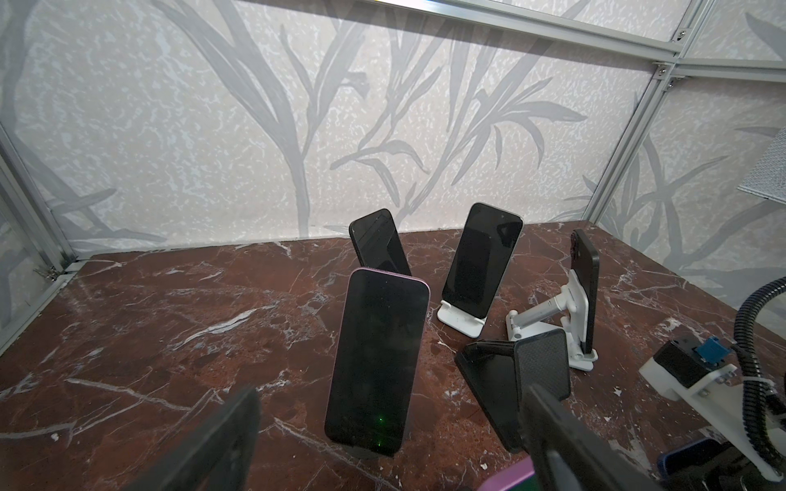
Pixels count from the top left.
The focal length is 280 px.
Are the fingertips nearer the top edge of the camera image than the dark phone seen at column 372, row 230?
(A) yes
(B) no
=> B
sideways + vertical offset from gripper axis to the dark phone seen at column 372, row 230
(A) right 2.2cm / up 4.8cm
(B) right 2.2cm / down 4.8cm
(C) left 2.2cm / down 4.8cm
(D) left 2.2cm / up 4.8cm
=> C
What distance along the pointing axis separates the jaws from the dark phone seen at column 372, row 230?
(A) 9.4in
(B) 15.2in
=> A
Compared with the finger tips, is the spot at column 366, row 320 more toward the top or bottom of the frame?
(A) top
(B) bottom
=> A
